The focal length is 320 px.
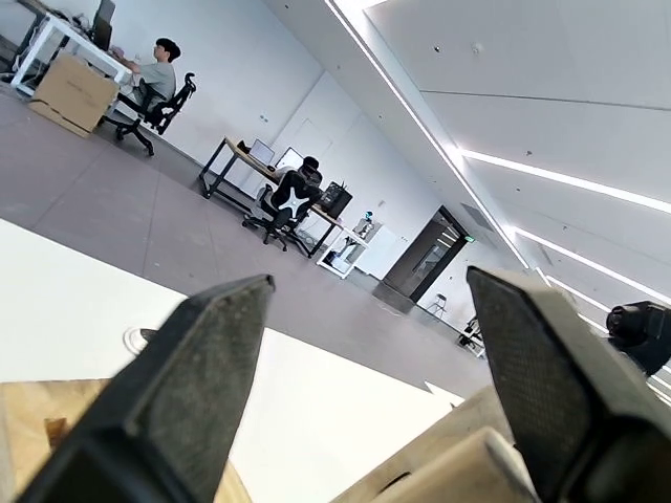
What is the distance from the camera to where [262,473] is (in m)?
0.292

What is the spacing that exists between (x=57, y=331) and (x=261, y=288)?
0.297 metres

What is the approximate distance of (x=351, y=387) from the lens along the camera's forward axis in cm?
54.7

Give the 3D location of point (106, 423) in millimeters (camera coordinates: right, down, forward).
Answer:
(-35, 22, 44)

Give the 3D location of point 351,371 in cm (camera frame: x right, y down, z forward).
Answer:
(-0.6, 19.5, 59.5)

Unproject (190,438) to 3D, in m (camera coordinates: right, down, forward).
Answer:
(-0.030, 0.031, 0.058)

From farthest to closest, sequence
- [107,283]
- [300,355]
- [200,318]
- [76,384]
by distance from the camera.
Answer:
[300,355], [107,283], [76,384], [200,318]

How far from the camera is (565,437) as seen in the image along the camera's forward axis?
0.169ft

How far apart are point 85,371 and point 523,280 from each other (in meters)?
0.329

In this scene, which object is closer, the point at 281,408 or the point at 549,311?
the point at 549,311

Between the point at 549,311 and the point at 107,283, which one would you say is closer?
the point at 549,311

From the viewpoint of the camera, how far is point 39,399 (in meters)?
0.219

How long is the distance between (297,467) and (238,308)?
31.9 centimetres

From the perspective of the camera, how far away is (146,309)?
14.40 inches

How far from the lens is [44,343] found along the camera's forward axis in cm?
25.5

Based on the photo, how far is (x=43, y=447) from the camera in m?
0.199

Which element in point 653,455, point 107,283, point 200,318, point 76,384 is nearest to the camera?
point 653,455

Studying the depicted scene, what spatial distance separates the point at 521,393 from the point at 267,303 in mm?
69

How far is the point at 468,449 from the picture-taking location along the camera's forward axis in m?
0.081

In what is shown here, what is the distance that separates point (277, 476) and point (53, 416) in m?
0.184

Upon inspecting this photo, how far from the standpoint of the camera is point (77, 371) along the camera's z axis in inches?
10.02

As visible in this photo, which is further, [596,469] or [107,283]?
[107,283]
